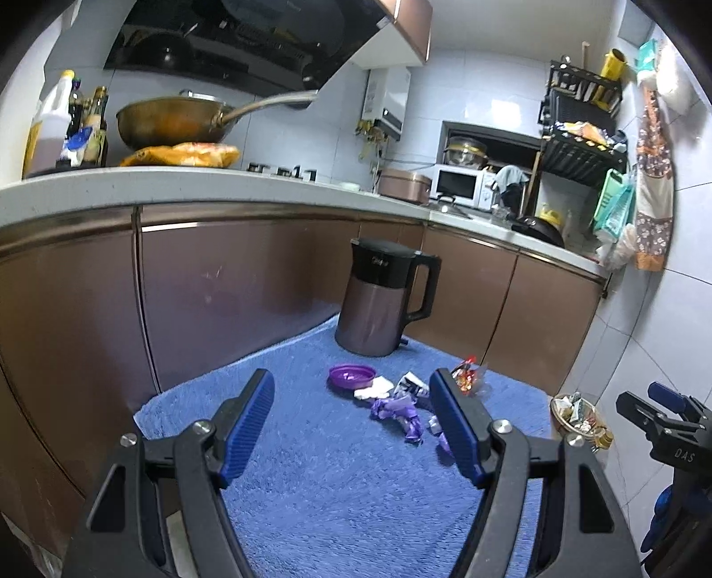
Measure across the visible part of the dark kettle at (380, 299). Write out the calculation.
True span ≈ 20.0 cm
Edges: (344, 293), (432, 309)
Apparent span = √((432 - 344)² + (309 - 293)²) = 89 px
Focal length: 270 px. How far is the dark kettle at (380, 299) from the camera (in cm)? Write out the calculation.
Depth = focal length · true span / apparent span = 270 · 20.0 / 89 = 60.7 cm
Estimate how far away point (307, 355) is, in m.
0.548
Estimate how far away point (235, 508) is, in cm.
21.6
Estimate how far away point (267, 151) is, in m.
0.979
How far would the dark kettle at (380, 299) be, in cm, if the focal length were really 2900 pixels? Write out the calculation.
Depth = focal length · true span / apparent span = 2900 · 20.0 / 89 = 651.7 cm
